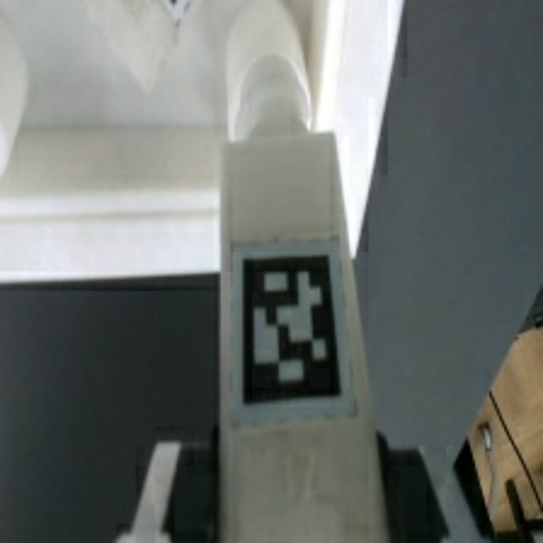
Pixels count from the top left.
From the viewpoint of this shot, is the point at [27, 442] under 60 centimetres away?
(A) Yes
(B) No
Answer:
(A) Yes
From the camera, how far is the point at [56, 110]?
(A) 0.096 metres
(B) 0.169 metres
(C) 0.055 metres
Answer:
(B) 0.169 metres
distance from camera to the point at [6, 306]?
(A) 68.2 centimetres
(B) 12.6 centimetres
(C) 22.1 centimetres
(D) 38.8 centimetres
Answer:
(C) 22.1 centimetres
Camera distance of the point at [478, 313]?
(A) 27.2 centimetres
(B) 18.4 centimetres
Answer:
(A) 27.2 centimetres
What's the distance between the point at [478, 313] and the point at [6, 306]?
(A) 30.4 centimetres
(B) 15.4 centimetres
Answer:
(A) 30.4 centimetres
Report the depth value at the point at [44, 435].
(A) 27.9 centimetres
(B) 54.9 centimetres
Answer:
(A) 27.9 centimetres
